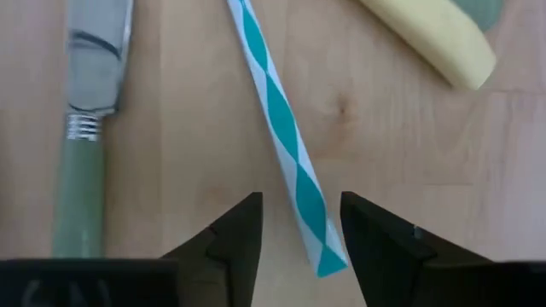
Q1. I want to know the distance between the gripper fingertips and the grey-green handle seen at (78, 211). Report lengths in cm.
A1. about 8.1 centimeters

